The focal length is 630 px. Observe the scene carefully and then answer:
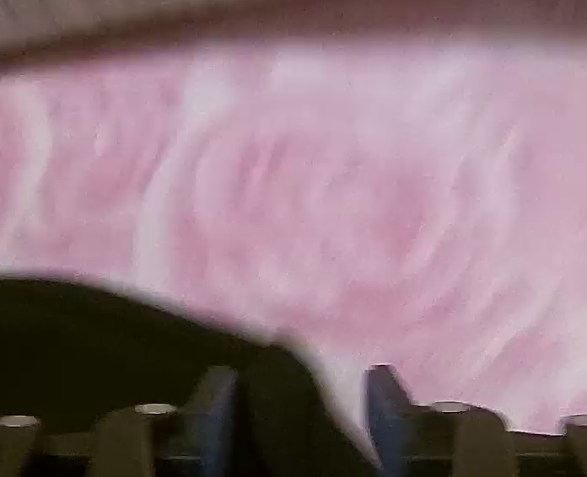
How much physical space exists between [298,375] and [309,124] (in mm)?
107

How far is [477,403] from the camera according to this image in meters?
0.160

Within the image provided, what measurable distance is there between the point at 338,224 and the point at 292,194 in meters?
0.020

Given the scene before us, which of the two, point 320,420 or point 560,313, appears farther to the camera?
point 560,313

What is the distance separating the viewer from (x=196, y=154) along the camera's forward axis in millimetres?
218

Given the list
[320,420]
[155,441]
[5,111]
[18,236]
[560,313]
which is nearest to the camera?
[155,441]

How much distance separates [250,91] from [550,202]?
11.8cm

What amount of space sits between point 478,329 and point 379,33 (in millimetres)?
140

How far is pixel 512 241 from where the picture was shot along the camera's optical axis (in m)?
0.189

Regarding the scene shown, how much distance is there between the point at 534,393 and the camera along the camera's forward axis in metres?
0.159

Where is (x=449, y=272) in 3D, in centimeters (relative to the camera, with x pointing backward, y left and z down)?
(-18.4, -4.7, 1.0)

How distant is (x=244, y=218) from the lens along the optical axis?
0.659ft

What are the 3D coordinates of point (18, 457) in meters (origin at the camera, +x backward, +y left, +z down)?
(-0.078, 0.038, 0.030)

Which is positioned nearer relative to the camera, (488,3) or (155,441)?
(155,441)

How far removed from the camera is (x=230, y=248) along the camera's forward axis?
7.66 inches

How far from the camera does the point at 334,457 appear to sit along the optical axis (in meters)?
0.132

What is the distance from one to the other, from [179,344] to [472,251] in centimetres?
9.3

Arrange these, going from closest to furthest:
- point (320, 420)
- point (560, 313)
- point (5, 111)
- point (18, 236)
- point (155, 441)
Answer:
1. point (155, 441)
2. point (320, 420)
3. point (560, 313)
4. point (18, 236)
5. point (5, 111)

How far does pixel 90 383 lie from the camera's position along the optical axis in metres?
0.147

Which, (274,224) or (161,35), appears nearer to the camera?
(274,224)

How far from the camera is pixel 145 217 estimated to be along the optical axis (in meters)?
0.203

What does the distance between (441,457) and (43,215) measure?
16.7cm

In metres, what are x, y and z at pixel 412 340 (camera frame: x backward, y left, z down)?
(-0.172, -0.033, 0.029)
